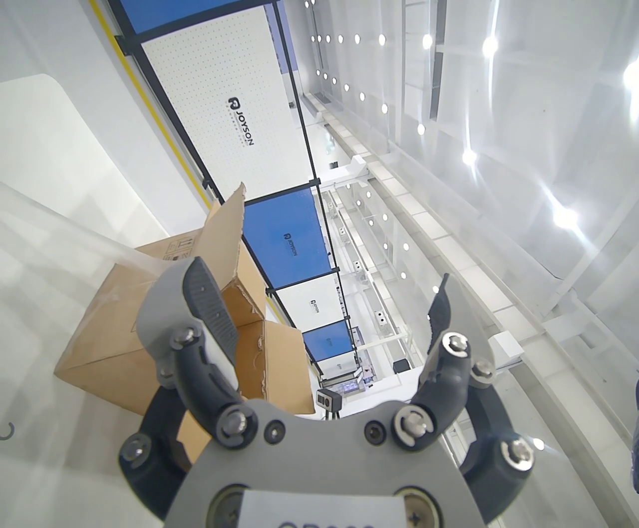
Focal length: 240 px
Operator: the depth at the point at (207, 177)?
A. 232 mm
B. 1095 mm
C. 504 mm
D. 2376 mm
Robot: D
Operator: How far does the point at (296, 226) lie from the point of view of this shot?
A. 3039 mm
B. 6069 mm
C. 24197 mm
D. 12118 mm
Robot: A
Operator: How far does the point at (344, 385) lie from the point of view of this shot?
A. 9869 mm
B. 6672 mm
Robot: B
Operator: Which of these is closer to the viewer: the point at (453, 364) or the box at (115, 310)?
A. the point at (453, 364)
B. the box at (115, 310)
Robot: A
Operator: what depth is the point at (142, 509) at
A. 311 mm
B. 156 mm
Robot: A
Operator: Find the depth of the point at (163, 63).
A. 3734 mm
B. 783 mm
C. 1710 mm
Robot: C
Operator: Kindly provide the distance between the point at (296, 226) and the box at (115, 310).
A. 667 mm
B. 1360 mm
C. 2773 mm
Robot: C
